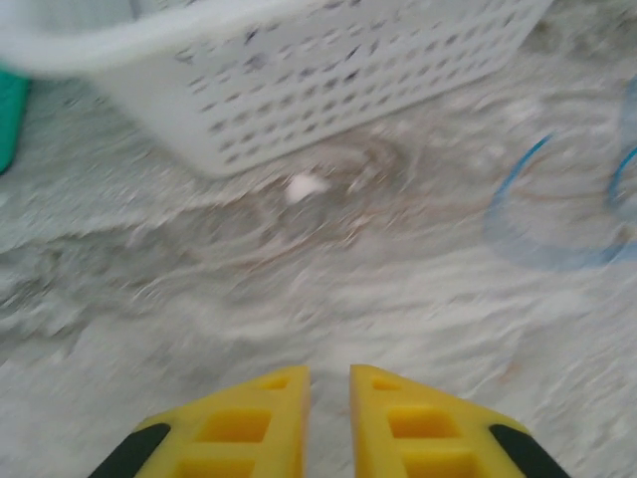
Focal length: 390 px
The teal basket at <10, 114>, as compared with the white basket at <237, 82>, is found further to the left in the image.
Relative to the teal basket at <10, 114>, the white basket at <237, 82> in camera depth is closer.
